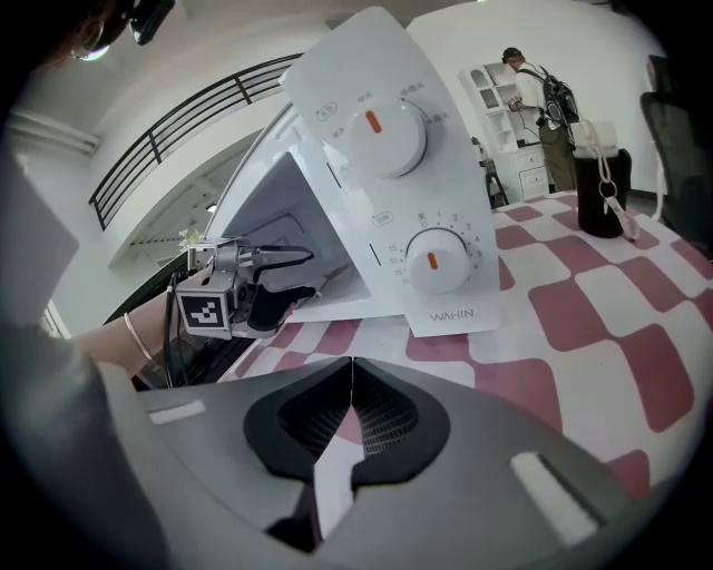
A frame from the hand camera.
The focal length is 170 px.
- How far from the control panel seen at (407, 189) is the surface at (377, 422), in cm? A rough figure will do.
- Approximately 12 cm.
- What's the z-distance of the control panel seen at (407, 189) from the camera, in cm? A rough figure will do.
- Approximately 8 cm.
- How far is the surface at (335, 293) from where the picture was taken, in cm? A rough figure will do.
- Approximately 26 cm.
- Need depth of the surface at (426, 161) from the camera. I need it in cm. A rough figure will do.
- Approximately 7 cm.
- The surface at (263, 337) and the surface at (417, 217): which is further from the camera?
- The surface at (263, 337).
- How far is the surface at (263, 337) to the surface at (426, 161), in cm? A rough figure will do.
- Approximately 24 cm.
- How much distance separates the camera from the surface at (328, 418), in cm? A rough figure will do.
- Approximately 6 cm.
